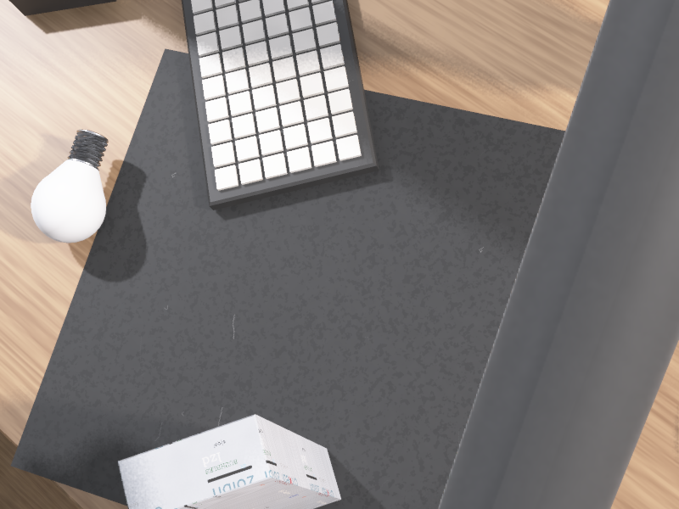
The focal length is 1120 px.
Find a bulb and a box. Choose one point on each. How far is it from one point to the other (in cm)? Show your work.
Bulb: pixel (73, 192), depth ≈ 82.5 cm
Box: pixel (232, 471), depth ≈ 61.6 cm
Offset in the image plane ≈ 21.4 cm
Depth offset = 82.5 - 61.6 = 20.9 cm
Total distance = sqrt(offset in the image plane^2 + depth offset^2) = sqrt(21.4^2 + 20.9^2) = 29.9 cm
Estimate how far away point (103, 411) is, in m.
0.827
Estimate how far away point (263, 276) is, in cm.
82.8
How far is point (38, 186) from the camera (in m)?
0.836
